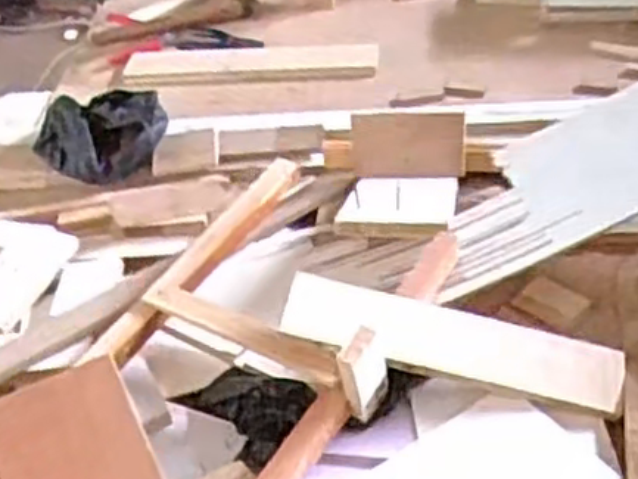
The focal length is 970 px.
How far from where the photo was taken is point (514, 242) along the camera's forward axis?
1.03 m

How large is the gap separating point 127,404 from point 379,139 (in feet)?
1.66

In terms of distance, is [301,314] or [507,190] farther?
[507,190]

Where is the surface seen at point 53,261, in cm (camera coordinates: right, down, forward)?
(-32.3, 2.7, 119.9)

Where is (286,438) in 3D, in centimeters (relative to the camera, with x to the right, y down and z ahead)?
(-3.0, 18.3, 89.7)

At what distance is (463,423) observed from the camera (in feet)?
3.02

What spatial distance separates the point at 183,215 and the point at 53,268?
6.70 inches

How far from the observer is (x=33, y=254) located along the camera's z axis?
1217mm

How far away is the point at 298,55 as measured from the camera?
161.3cm

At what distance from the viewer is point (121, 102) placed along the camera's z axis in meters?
1.37

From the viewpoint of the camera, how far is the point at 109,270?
3.886ft

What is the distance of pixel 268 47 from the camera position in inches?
64.23

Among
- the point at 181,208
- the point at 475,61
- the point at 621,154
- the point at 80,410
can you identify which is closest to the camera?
the point at 80,410

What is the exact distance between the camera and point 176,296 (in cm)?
104.5

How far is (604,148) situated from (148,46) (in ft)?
2.81

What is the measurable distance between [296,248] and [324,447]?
0.32 metres

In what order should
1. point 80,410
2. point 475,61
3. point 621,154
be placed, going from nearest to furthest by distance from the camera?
point 80,410 → point 621,154 → point 475,61

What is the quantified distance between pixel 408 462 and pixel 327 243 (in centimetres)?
32.5

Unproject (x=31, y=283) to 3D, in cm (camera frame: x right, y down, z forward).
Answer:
(-34.5, 5.3, 118.2)

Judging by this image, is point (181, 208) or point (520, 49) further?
point (520, 49)

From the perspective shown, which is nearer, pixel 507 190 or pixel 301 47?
pixel 507 190

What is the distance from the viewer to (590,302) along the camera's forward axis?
106.7cm

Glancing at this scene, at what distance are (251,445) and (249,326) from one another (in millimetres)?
121
